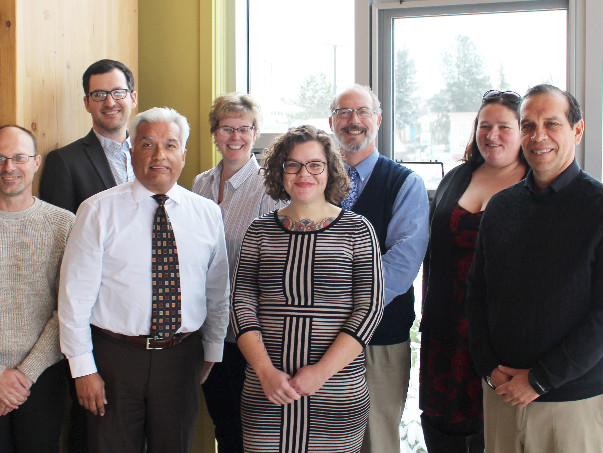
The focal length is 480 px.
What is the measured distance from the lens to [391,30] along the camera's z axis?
2817 millimetres

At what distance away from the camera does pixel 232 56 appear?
3.03 metres

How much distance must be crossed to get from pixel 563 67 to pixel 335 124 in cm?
136

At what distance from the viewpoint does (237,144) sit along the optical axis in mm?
2225

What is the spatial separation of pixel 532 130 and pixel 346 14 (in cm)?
174

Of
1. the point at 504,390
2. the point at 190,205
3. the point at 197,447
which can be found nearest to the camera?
the point at 504,390

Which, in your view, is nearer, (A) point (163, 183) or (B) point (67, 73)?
(A) point (163, 183)

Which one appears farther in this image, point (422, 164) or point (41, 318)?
point (422, 164)

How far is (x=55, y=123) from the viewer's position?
7.58 ft

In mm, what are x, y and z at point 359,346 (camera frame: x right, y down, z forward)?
(191, 395, 1593)

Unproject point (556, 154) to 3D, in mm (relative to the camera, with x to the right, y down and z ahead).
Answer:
(793, -225, 1527)

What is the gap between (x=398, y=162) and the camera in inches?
115

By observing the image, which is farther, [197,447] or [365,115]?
[197,447]

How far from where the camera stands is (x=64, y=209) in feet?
6.52

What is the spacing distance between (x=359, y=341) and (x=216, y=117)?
126cm

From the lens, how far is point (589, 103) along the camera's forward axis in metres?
2.51

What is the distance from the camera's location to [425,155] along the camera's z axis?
2.82 m

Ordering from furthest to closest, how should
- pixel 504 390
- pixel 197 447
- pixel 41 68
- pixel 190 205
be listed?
pixel 197 447 → pixel 41 68 → pixel 190 205 → pixel 504 390

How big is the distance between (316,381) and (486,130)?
120cm

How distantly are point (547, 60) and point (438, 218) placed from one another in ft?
4.16

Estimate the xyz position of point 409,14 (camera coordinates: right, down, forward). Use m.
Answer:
(0.61, -1.21, 2.78)

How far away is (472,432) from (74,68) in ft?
8.29

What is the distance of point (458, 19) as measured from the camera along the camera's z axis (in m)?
2.73
